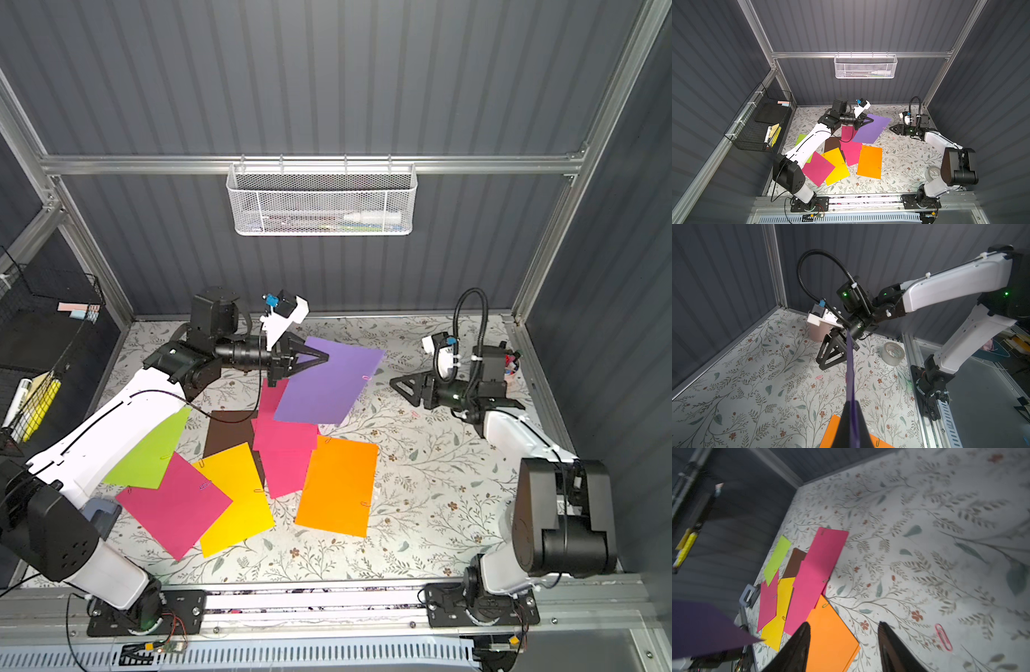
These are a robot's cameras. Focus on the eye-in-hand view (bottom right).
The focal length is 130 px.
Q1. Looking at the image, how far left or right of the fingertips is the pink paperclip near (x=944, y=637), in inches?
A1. Measured left/right from the fingertips, the pink paperclip near (x=944, y=637) sits 4.9 inches to the right.

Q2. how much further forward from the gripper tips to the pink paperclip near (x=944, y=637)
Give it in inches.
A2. To be level with the pink paperclip near (x=944, y=637), the gripper must still advance 1.6 inches.

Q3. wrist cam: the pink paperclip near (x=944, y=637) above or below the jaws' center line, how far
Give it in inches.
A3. In end-effector coordinates, the vertical delta from the gripper's pointing axis to the pink paperclip near (x=944, y=637) is 2.7 inches down.

